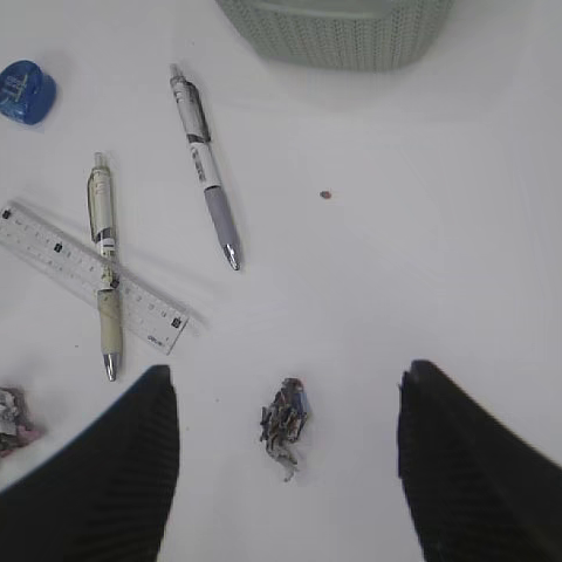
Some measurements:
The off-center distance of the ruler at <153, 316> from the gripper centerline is 7.5 cm to the left.
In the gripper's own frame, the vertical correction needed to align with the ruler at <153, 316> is 10.0 cm down.
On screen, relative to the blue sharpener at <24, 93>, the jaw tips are lower.
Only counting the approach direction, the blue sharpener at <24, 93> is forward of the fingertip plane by 30.6 cm.
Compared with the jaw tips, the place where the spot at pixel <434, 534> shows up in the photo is lower.
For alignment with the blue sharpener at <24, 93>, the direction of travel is left.
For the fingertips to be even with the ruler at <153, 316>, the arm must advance 20.0 cm.
